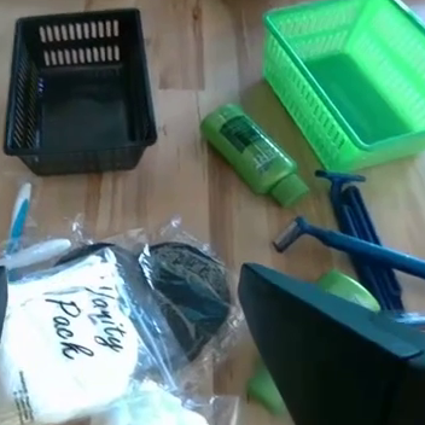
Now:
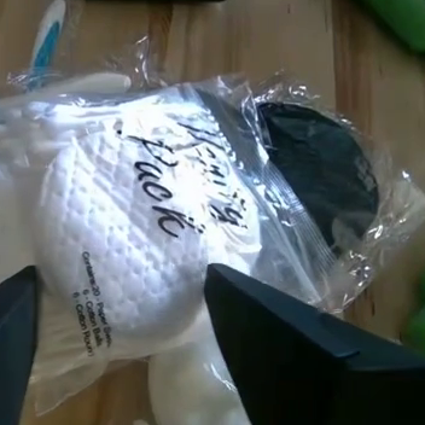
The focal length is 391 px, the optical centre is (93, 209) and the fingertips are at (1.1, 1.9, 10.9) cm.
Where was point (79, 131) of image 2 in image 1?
[22, 301]
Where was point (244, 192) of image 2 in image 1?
[125, 325]
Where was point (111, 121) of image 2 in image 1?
[43, 292]
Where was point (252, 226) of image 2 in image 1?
[128, 346]
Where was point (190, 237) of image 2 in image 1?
[82, 359]
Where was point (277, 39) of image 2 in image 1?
[171, 191]
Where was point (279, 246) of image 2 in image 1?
[151, 354]
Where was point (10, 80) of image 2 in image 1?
out of view
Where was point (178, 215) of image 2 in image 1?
[75, 346]
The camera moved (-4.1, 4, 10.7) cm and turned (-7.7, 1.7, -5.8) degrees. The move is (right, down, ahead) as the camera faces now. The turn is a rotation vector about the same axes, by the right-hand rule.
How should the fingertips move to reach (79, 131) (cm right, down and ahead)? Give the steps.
In image 1: (22, 301)
Lens distortion: small
Corrected for the turn = (22, 301) rotated by (7.7, -1.7, 5.8) degrees = (5, 239)
Parallax in y = 239 − 131 = 108 px
Pixels from centre = 239 − 209 = 30 px
Depth = (focal length × move down − pixels from centre × move ahead) / parallax = (391 × 4 − 30 × 10.7) / 108 = (1564 − 321) / 108 = 1243 / 108 = 11.5 cm
Right of the camera = (x − centre x) × depth / focal length = (79 − 93) × 11.5 / 391 = -0.4 cm
Down from the camera = (y − centre y) × depth / focal length = (131 − 209) × 11.5 / 391 = -2.3 cm
From the fingertips = (right, down, depth) − fingertips = (-0.4, -2.3, 11.5) − (1.1, 1.9, 10.9) = (-1.5, -4.2, 0.6) cm
Would closing now pinch that exact spot? no
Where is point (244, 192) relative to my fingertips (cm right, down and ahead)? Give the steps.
In image 1: (125, 325)
Lens distortion: small
Corrected for the turn = (125, 325) rotated by (7.7, -1.7, 5.8) degrees = (104, 272)
Parallax in x = 104 − 244 = -140 px
Pixels from centre = 104 − 93 = 11 px
Depth = (focal length × move right − pixels from centre × move ahead) / parallax = (391 × (-4.1) − 11 × 10.7) / (-140) = (-1603.1 − 117.7) / (-140) = -1720.8 / (-140) = 12.3 cm
Right of the camera = (x − centre x) × depth / focal length = (244 − 93) × 12.3 / 391 = 4.8 cm
Down from the camera = (y − centre y) × depth / focal length = (192 − 209) × 12.3 / 391 = -0.5 cm
From the fingertips = (right, down, depth) − fingertips = (4.8, -0.5, 12.3) − (1.1, 1.9, 10.9) = (3.7, -2.4, 1.4) cm
Would closing now pinch that exact spot? no
